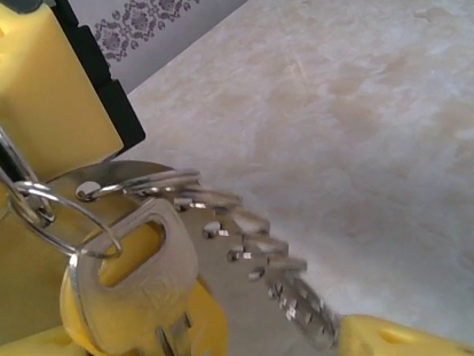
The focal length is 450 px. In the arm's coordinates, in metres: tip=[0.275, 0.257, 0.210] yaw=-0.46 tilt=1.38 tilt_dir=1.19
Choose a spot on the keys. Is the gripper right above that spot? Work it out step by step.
Keys: pixel (136, 276)
Going straight down, the gripper lands at: (231, 337)
Gap right in the image ≈ -0.004 m
Gap up in the image ≈ -0.006 m (measured parallel to the ground, though from here the point appears above the landing spot)
Image right, in the arm's axes = (cos(yaw), sin(yaw)) = (cos(-0.46), sin(-0.46)) = (0.896, -0.444)
Image up, in the arm's axes = (-sin(yaw), cos(yaw)) = (0.444, 0.896)
Move = gap right * image right + gap up * image up = -0.004 * (0.896, -0.444) + (-0.006) * (0.444, 0.896) = (-0.006, -0.004) m
Target = tip + move = (0.275, 0.257) + (-0.006, -0.004) = (0.269, 0.253) m
Length of the move = sqrt((-0.006)^2 + (-0.004)^2) = 0.007 m
Lined up (within 0.02 m)? 0.007 < 0.02, so yes
